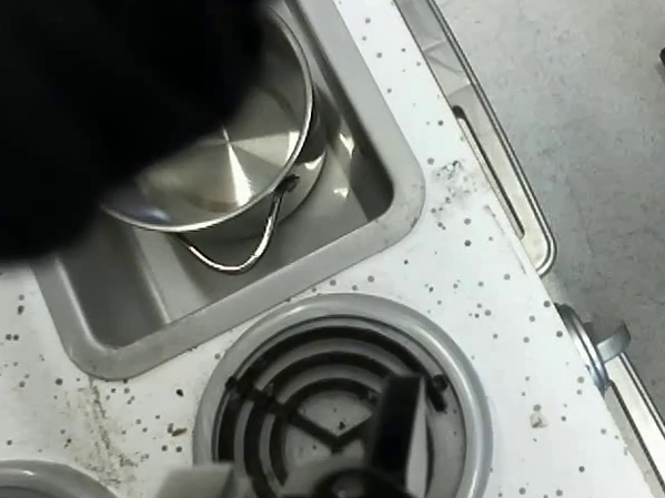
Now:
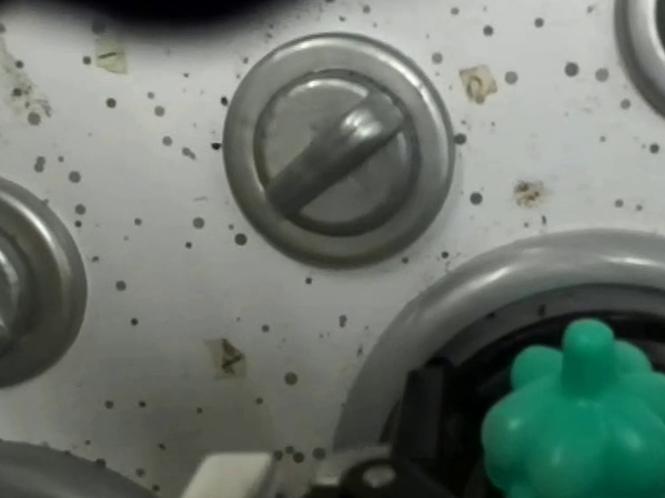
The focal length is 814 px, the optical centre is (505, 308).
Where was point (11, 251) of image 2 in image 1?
out of view
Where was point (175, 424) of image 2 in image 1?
out of view
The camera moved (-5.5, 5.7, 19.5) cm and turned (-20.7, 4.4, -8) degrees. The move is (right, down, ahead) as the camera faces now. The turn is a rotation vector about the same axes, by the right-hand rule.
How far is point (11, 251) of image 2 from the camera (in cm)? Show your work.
Same point in image 1: out of view, so can't triangulate
Estimated depth ~ 19.4 cm
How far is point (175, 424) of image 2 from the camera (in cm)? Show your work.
Same point in image 1: out of view, so can't triangulate
Estimated depth ~ 21.0 cm
